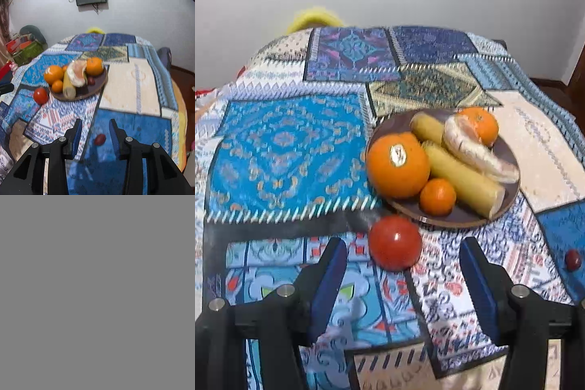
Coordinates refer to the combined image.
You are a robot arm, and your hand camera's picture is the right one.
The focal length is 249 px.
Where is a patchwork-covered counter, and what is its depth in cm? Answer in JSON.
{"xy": [291, 149], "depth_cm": 30.3}
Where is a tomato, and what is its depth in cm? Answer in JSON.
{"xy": [395, 247], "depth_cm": 20.5}
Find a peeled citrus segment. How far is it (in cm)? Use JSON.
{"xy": [479, 155], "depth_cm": 24.3}
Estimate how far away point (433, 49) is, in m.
0.550
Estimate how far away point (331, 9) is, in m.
1.023
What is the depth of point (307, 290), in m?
0.076
